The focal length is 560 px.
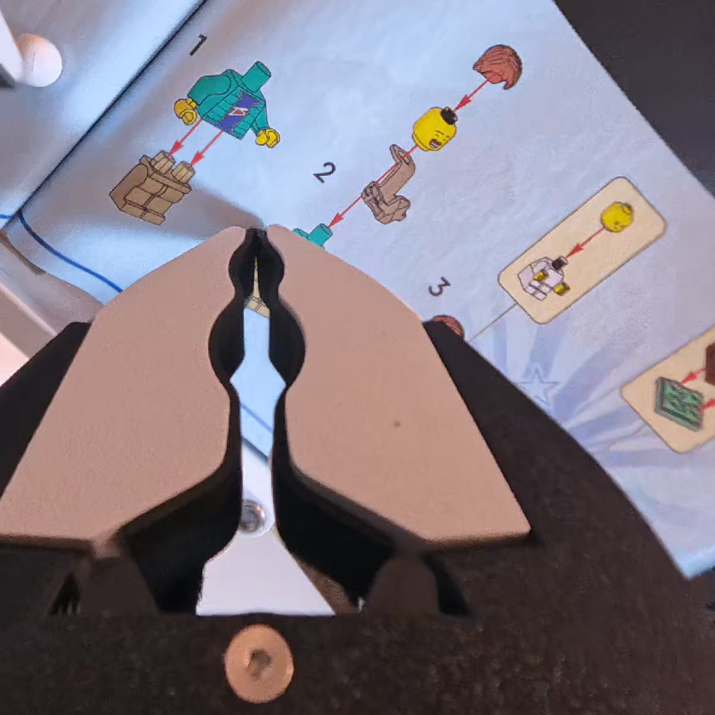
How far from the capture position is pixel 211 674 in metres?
0.052

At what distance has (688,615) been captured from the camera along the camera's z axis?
68mm

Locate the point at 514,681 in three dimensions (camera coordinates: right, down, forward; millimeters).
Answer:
(12, 27, 57)

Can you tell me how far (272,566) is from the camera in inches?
14.52

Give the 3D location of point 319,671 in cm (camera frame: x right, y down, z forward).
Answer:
(-0.4, 2.6, 5.4)

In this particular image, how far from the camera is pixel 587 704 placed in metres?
0.057

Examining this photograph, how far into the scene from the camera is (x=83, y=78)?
105mm

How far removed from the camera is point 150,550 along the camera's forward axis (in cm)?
6.8

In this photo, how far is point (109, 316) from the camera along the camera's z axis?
0.090 meters

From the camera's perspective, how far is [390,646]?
0.057 m

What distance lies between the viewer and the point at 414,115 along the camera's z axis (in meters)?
0.109

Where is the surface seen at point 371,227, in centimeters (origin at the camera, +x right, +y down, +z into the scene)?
(0.1, -2.8, 11.7)
